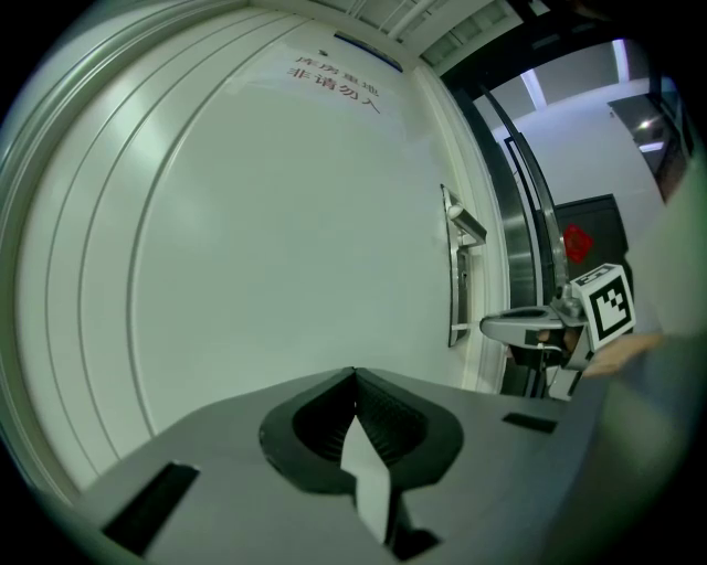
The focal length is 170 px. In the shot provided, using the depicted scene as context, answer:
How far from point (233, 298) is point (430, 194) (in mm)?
353

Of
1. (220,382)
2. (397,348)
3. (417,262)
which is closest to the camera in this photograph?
(220,382)

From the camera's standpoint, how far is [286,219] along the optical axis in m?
0.160

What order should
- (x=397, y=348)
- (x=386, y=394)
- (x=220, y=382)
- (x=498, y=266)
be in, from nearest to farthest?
(x=386, y=394), (x=220, y=382), (x=397, y=348), (x=498, y=266)

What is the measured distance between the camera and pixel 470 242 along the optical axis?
28.5 centimetres

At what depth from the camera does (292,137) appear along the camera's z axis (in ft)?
0.540

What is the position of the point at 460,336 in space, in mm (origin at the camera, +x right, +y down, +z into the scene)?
(209, 107, 293)

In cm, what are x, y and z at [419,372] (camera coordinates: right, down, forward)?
(10.2, 14.5, 23.9)

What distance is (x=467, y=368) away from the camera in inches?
12.32

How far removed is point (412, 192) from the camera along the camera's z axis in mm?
261

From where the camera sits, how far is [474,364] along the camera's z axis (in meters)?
0.309

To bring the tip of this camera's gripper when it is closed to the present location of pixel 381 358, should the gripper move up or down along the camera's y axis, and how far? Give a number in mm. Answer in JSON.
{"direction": "down", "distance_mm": 45}

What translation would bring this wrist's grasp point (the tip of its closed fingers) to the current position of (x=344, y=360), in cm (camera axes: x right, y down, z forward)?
(-2.1, 3.6, 7.0)

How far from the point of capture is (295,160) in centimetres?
16.6

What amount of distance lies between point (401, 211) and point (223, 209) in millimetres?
233

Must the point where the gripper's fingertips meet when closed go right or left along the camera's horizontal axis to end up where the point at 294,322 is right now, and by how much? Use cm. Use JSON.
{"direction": "left", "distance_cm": 6.9}

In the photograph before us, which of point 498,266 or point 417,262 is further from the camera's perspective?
point 498,266

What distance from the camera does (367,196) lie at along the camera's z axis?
0.212 meters

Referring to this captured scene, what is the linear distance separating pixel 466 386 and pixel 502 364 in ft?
0.394

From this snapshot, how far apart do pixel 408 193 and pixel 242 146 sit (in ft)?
0.813

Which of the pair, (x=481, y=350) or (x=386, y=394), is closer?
(x=386, y=394)

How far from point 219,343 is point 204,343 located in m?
0.014

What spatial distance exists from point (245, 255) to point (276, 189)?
0.260ft

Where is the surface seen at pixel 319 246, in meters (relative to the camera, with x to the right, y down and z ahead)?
(-0.039, -0.039, 0.176)

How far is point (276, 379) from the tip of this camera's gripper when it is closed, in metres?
0.103

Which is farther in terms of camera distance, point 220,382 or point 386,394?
point 220,382

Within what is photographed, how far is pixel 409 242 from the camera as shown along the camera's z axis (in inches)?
9.59
